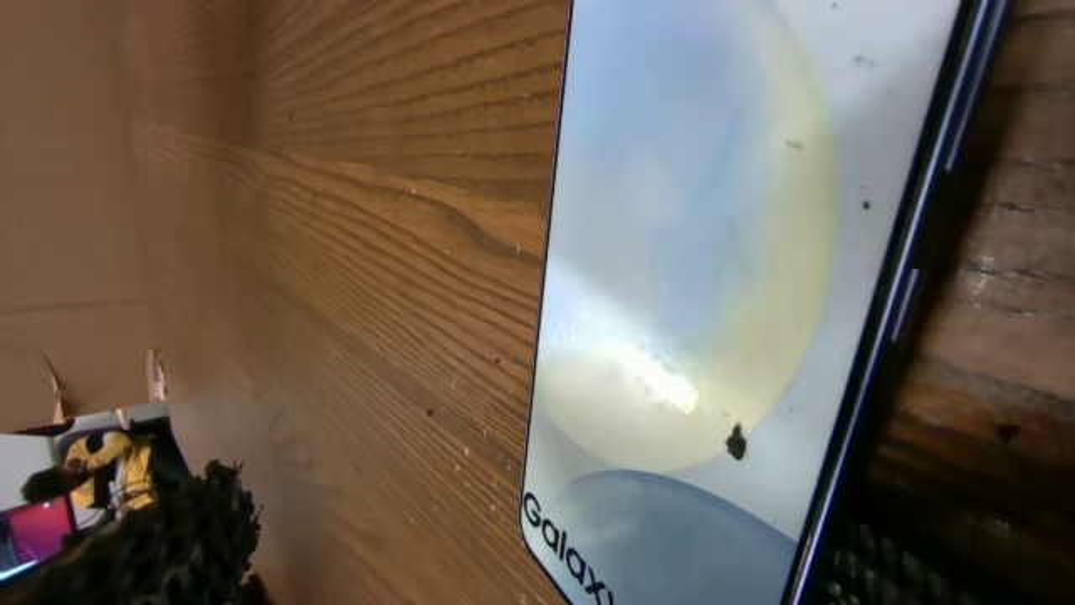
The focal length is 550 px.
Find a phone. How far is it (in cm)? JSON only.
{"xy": [766, 115], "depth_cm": 8.3}
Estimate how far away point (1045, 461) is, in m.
0.072
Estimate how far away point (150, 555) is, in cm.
6.8
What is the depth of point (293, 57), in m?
0.240
